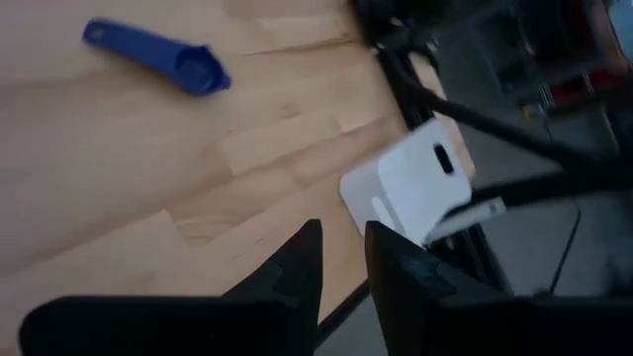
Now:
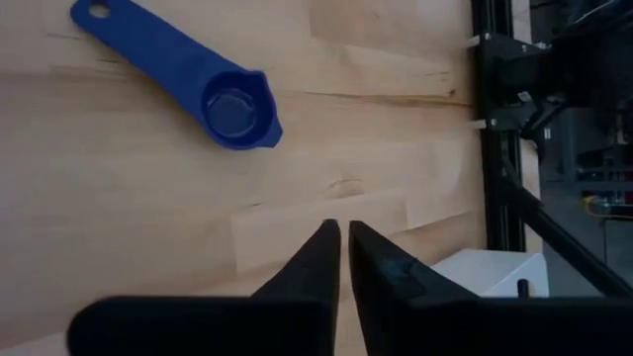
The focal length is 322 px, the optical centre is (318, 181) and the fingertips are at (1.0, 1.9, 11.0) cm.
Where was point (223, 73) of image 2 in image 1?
[183, 50]
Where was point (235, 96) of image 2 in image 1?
[192, 64]
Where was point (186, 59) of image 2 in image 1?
[158, 47]
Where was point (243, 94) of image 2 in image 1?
[197, 62]
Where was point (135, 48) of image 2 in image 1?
[126, 48]
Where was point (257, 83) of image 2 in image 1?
[205, 53]
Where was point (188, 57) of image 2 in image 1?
[159, 45]
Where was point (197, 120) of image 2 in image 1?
[176, 80]
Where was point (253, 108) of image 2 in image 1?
[207, 69]
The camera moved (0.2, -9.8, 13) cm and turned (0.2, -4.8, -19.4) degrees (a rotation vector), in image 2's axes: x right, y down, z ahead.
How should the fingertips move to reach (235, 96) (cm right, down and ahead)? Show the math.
In image 1: (192, 64)
Lens distortion: small
Without the rotation = (192, 64) rotated by (-0.2, 4.8, 19.4) degrees = (266, 38)
Shift in y = 38 − 96 = -58 px
Pixels from centre = 38 − 181 = -143 px
Depth = (focal length × move down − pixels from centre × move ahead) / shift = (322 × (-9.8) − (-143) × 13) / (-58) = (-3155.6 − (-1859)) / (-58) = -1296.6 / (-58) = 22.4 cm
Right of the camera = (x − centre x) × depth / focal length = (235 − 318) × 22.4 / 322 = -5.8 cm
Down from the camera = (y − centre y) × depth / focal length = (96 − 181) × 22.4 / 322 = -5.9 cm
From the fingertips = (right, down, depth) − fingertips = (-5.8, -5.9, 22.4) − (1.0, 1.9, 11.0) = (-6.8, -7.8, 11.4) cm
If I closed now, would that point be between the fingertips? no
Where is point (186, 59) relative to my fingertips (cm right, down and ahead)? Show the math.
In image 1: (158, 47)
Lens distortion: small
Without the rotation = (158, 47) rotated by (-0.2, 4.8, 19.4) degrees = (241, 13)
Shift in x = 241 − 186 = 55 px
Pixels from centre = 241 − 318 = -77 px
Depth = (focal length × move right − pixels from centre × move ahead) / shift = (322 × 0.2 − (-77) × 13) / 55 = (64.4 − (-1001)) / 55 = 1065.4 / 55 = 19.4 cm
Right of the camera = (x − centre x) × depth / focal length = (186 − 318) × 19.4 / 322 = -8.0 cm
Down from the camera = (y − centre y) × depth / focal length = (59 − 181) × 19.4 / 322 = -7.4 cm
From the fingertips = (right, down, depth) − fingertips = (-8.0, -7.4, 19.4) − (1.0, 1.9, 11.0) = (-9.0, -9.3, 8.4) cm
If I closed now, would that point be between the fingertips? no
